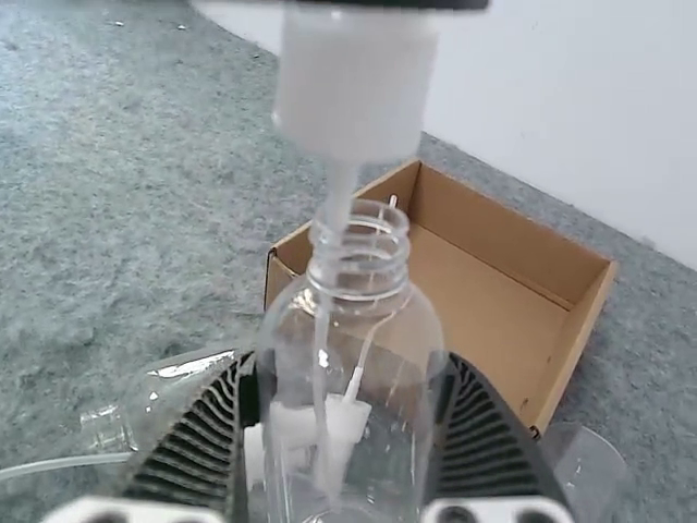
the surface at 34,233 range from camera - 0.298 m
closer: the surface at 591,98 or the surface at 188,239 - The surface at 188,239
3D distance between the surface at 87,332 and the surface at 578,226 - 0.384 m
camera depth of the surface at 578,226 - 0.433 m
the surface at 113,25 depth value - 0.550 m
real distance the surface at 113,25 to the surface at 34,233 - 0.362 m
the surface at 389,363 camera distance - 0.115 m
